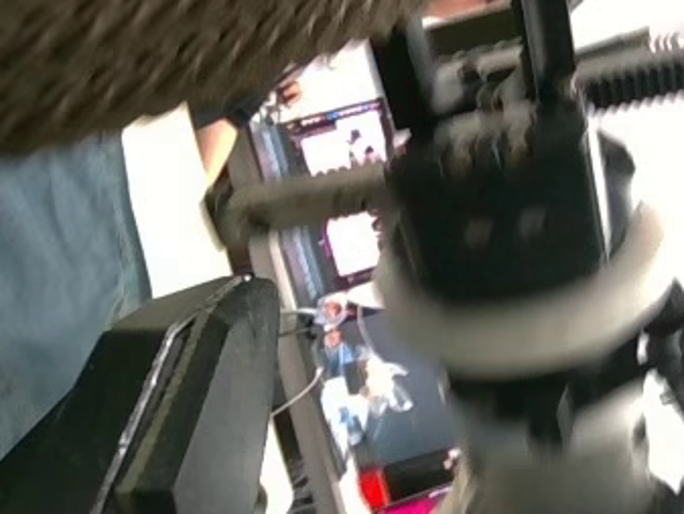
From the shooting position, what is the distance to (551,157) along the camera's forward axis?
0.423ft

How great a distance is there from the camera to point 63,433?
66 mm

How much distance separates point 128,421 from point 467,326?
0.299 feet

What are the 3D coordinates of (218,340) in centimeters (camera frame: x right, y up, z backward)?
(-1.1, -0.8, -7.5)

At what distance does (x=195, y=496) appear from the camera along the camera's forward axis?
0.065 m

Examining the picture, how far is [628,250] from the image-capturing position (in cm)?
14.2

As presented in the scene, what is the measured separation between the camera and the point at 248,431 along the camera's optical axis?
0.083 metres

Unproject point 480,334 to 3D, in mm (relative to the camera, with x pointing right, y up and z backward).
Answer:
(25, -14, -146)

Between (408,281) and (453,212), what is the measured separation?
0.022m

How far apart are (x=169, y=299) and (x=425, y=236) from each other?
0.070 m

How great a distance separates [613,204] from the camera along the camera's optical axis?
13.9 cm

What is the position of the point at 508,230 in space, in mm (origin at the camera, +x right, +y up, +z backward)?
(29, 4, -135)

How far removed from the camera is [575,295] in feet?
0.457

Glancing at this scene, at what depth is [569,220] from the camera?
0.436 feet

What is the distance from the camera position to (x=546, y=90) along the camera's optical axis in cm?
13.7
